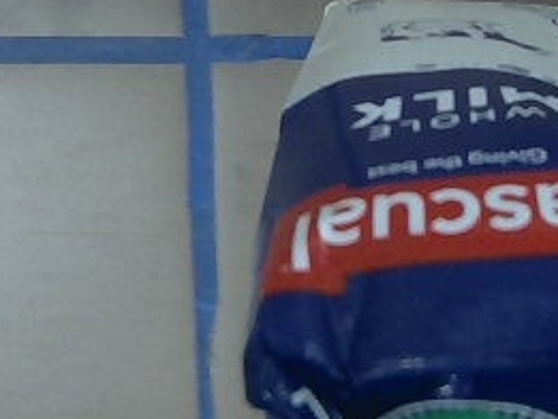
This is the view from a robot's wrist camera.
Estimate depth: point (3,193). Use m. Its depth is about 0.395 m.
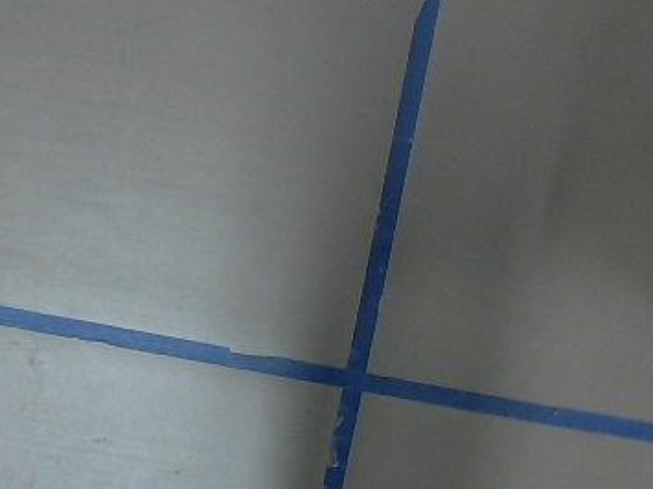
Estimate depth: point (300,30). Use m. Its depth is about 0.417 m.
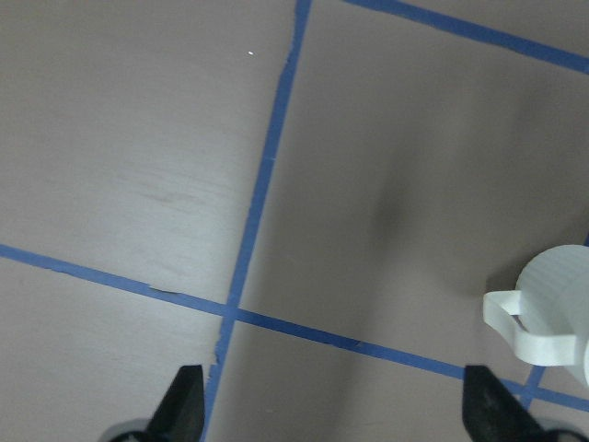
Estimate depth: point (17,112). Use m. Its depth is about 0.324 m.
